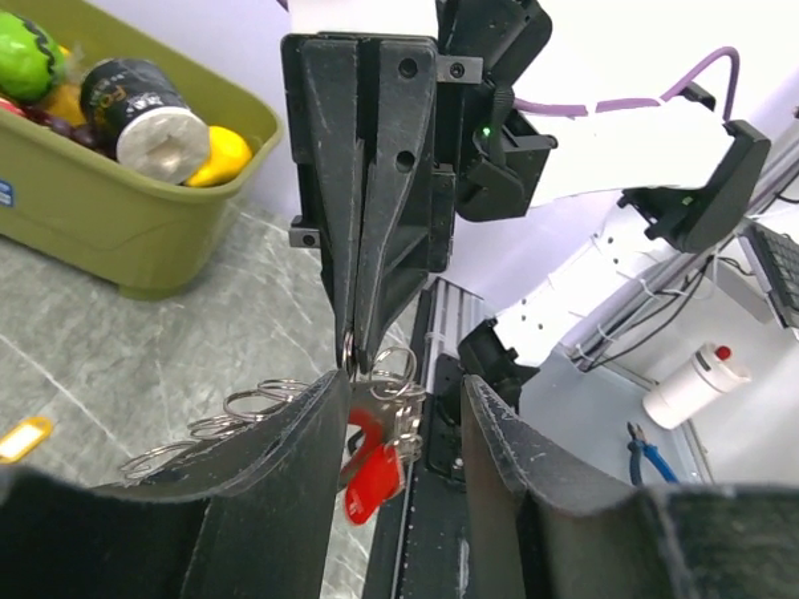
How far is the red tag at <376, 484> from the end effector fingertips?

3.8 inches.

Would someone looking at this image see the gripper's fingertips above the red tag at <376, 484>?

Yes.

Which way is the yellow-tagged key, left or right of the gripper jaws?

Left.

